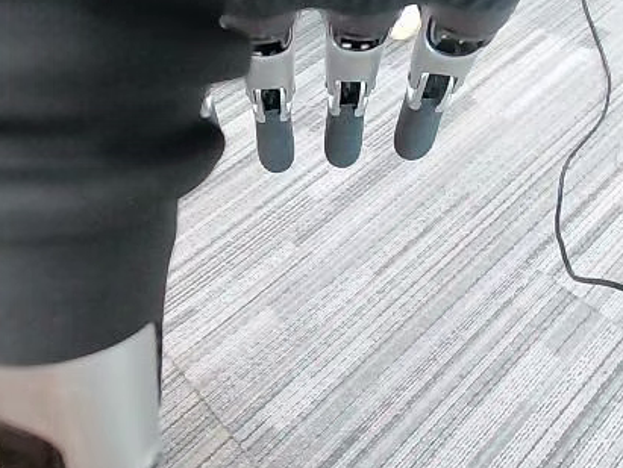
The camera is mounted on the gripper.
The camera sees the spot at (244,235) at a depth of 66.4 cm.
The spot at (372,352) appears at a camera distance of 58.3 cm.
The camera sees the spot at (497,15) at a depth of 10.0 cm.
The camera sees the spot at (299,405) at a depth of 53.9 cm.
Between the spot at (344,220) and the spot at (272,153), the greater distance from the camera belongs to the spot at (344,220).
